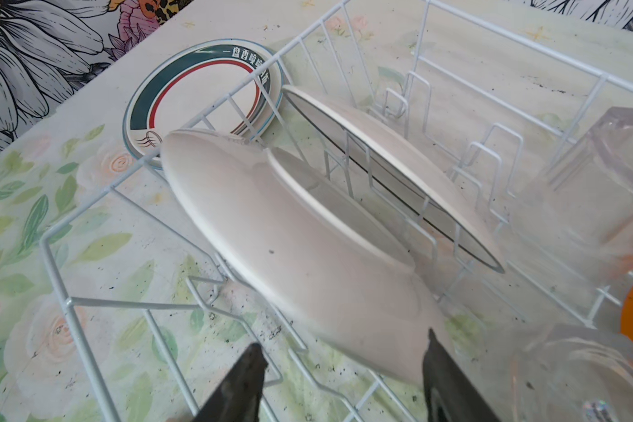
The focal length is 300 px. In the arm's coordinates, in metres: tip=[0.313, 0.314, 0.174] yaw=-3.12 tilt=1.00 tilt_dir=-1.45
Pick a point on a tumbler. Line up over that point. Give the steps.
Tumbler: pixel (585, 387)
Where the gripper would land: (341, 360)
Error right in the image ≈ 0.095 m
Error up in the image ≈ -0.009 m
Image right, in the arm's axes = (cos(yaw), sin(yaw)) = (cos(-3.12), sin(-3.12)) = (-1.000, -0.022)
Image up, in the arm's axes = (-sin(yaw), cos(yaw)) = (0.022, -1.000)
Move = error right · image right + error up · image up = 0.095 · (-1.000, -0.022) + (-0.009) · (0.022, -1.000) = (-0.095, 0.007) m
Goal = tip + move = (0.313, 0.314) + (-0.095, 0.007) = (0.218, 0.321) m
Length of the move = √((-0.095)² + 0.007²) = 0.095 m
Lined up to begin with (within 0.02 m)? 0.095 ≥ 0.02, so no
